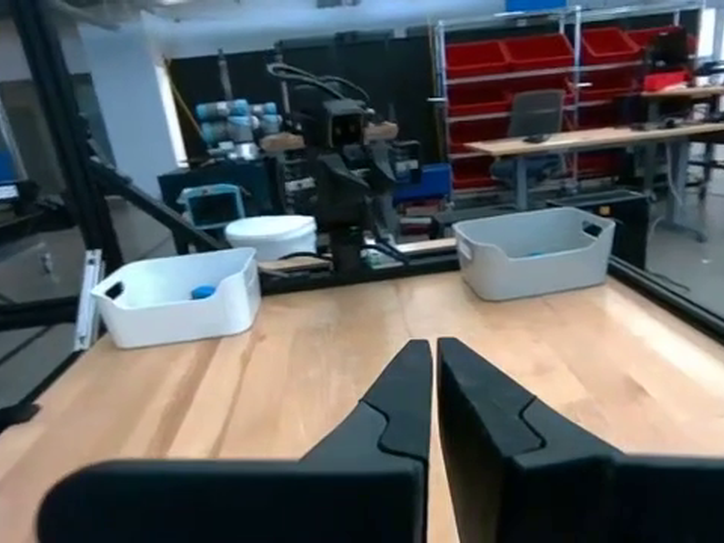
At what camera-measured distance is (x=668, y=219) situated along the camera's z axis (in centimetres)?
350.1

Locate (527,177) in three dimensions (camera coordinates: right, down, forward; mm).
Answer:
(1199, -683, 3495)

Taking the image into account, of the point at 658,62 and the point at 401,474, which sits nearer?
the point at 401,474

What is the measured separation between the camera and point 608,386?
1.419 feet

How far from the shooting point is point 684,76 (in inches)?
147.41

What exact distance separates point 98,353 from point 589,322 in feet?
2.003

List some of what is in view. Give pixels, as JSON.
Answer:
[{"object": "grey tray", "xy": [534, 249]}, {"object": "white tray", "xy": [178, 293]}]

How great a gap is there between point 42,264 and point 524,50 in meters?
4.271

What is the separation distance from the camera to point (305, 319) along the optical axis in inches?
26.15

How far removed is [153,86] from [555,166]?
10.155 ft

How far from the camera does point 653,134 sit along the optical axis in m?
3.147

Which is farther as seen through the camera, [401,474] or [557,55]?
[557,55]

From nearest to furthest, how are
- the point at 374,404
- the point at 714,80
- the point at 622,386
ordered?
the point at 374,404, the point at 622,386, the point at 714,80

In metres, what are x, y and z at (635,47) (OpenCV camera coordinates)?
(2.336, -1.912, 4.047)

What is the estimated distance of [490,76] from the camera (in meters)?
4.205

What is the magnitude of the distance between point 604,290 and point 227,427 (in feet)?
1.619

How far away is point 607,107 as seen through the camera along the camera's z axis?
168.08 inches

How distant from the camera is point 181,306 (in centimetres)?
61.5
